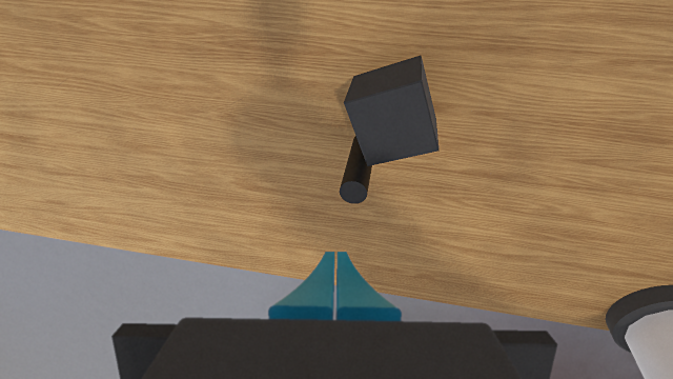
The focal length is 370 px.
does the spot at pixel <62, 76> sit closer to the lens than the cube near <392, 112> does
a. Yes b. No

b

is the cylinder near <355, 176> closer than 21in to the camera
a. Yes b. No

a

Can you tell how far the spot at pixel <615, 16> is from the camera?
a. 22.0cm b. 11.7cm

a

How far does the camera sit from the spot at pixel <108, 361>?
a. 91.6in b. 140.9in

a

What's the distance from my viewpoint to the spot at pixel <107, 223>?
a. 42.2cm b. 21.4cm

a

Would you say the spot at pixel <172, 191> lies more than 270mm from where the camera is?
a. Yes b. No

a

